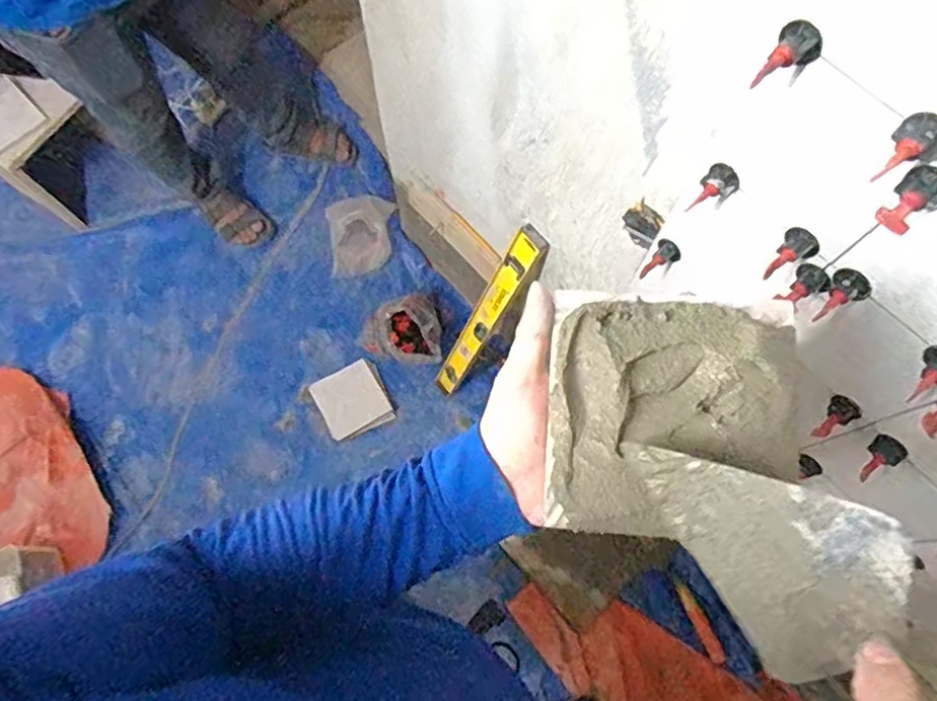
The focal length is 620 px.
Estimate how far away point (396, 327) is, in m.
1.438
